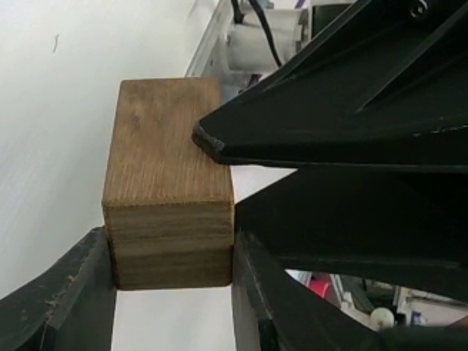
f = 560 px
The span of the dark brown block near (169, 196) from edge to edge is 0.029 m.
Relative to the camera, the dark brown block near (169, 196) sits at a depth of 0.126 m.
